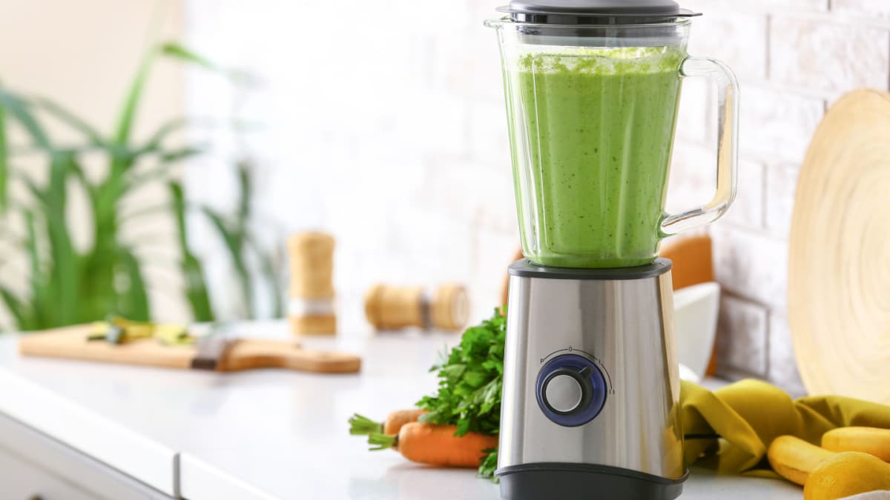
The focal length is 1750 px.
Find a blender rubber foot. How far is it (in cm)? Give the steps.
Location: (584, 482)
Edges: (495, 475), (681, 486)
Apparent size = sqrt((681 - 495)^2 + (486 - 475)^2) = 186 px
Physical size: about 17.2 cm
Distance = focal length * physical size / apparent size = 1750 * 17.2 / 186 = 161.8 cm
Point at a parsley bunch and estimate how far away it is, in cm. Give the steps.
Location: (471, 385)
Edges: (480, 474), (495, 309)
Apparent size = sqrt((495 - 480)^2 + (474 - 309)^2) = 166 px
Physical size: about 16.7 cm
Distance = focal length * physical size / apparent size = 1750 * 16.7 / 166 = 176.1 cm
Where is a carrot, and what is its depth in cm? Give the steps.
Location: (436, 445)
Edges: (368, 438), (495, 447)
Apparent size = sqrt((495 - 368)^2 + (447 - 438)^2) = 127 px
Physical size: about 12.8 cm
Distance = focal length * physical size / apparent size = 1750 * 12.8 / 127 = 176.4 cm
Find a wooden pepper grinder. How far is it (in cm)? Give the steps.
Location: (417, 307)
Edges: (365, 307), (469, 308)
Apparent size = sqrt((469 - 365)^2 + (308 - 307)^2) = 104 px
Physical size: about 14.8 cm
Distance = focal length * physical size / apparent size = 1750 * 14.8 / 104 = 249.0 cm
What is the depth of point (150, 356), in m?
2.28
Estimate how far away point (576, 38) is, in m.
1.59
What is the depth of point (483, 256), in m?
2.84
